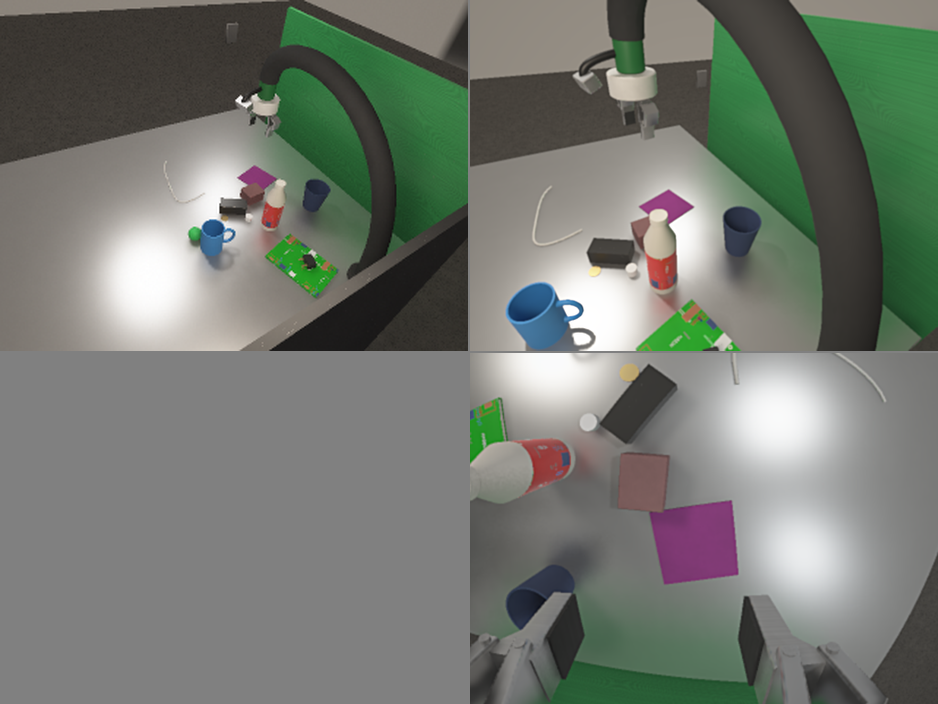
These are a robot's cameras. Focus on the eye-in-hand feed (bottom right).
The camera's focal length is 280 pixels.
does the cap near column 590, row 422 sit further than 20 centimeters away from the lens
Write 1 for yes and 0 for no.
1
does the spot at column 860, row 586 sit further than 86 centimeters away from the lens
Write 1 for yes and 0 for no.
0
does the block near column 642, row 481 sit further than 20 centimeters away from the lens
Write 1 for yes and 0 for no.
1
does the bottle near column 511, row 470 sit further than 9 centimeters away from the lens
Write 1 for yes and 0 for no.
1
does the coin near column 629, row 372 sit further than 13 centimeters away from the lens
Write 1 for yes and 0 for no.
1
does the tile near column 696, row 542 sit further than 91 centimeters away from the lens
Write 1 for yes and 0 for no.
0
